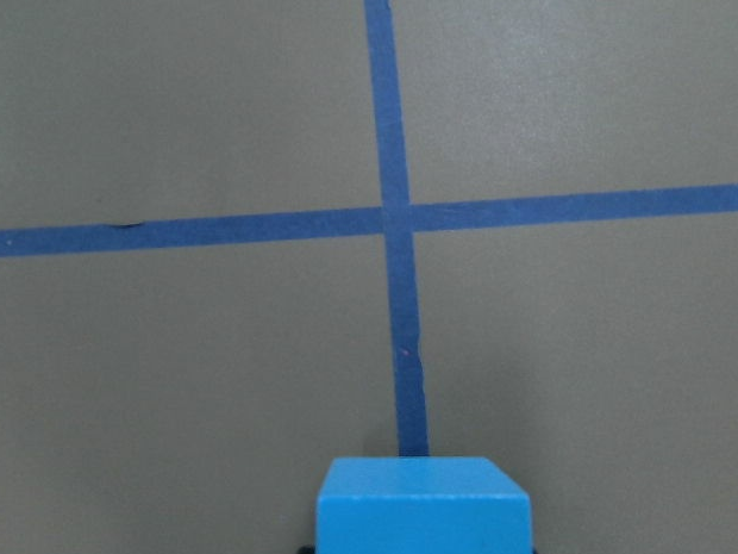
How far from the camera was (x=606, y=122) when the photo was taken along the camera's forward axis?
198mm

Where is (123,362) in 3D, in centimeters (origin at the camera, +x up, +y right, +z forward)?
(-2.9, -8.3, 18.6)

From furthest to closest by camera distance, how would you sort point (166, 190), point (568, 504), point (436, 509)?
point (166, 190) > point (568, 504) > point (436, 509)

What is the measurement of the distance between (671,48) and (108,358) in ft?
0.757

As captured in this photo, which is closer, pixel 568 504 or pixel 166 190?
pixel 568 504

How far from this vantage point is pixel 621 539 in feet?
0.571

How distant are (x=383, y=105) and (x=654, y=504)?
0.162 metres

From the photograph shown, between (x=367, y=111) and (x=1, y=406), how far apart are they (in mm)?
162

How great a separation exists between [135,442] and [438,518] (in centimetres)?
11.0

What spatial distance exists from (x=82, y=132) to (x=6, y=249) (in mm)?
49

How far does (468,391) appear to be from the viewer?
0.183 metres

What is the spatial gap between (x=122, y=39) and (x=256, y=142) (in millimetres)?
67

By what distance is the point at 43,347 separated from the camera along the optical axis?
0.613ft

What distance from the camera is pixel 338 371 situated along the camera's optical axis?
0.605 ft

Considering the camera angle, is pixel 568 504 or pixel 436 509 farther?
pixel 568 504

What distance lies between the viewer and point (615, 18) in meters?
0.206

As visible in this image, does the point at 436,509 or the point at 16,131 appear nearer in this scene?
the point at 436,509

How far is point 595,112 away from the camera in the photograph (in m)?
0.199

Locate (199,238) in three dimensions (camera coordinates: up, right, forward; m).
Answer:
(0.013, -0.060, 0.193)

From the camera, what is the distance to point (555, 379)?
0.183 m

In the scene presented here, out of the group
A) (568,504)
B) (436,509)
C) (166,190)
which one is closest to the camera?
(436,509)

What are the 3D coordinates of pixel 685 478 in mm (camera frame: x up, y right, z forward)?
(-65, 102, 177)

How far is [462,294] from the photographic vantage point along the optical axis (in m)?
0.188
